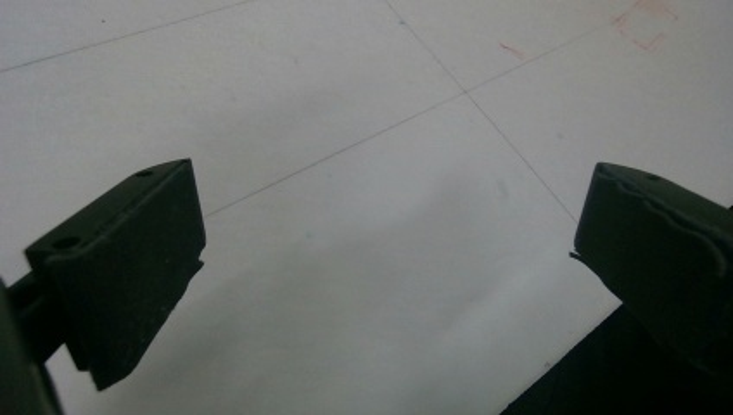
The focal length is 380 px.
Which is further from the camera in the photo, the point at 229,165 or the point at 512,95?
the point at 512,95

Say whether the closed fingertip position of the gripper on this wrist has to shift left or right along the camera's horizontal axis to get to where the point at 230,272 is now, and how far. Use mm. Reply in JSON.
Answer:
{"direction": "left", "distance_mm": 50}

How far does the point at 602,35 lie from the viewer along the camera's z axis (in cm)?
20.8

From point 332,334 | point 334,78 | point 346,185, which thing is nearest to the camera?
point 332,334

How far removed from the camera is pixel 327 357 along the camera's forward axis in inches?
4.70

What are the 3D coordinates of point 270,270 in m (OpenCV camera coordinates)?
(-0.033, 0.021, 0.128)

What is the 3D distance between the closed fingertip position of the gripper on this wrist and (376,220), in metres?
0.035

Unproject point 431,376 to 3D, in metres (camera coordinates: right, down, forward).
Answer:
(0.021, 0.055, 0.122)

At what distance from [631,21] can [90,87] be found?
27.9cm

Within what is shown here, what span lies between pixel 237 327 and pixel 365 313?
1.63 inches

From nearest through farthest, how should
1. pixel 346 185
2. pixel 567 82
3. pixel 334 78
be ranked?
pixel 346 185
pixel 334 78
pixel 567 82

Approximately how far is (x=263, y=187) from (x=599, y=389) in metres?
0.138

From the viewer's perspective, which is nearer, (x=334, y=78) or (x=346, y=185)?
(x=346, y=185)

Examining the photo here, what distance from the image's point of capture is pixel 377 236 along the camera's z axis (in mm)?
139

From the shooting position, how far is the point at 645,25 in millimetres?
217

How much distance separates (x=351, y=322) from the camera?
0.125 m

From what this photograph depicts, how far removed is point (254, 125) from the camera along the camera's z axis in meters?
0.151

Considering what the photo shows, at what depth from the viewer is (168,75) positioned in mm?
154

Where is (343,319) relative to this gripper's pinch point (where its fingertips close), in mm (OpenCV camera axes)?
(-13, 42, 17)

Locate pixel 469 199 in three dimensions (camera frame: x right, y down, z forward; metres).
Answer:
(0.041, -0.003, 0.152)

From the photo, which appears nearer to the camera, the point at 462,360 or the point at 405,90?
the point at 462,360

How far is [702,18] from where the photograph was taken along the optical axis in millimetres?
229

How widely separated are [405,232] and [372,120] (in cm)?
5.2

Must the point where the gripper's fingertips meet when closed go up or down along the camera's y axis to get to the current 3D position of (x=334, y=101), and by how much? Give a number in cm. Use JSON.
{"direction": "up", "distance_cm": 4.1}

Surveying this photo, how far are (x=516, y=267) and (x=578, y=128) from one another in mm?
82

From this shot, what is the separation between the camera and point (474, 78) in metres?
0.180

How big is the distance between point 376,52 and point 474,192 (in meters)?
0.081
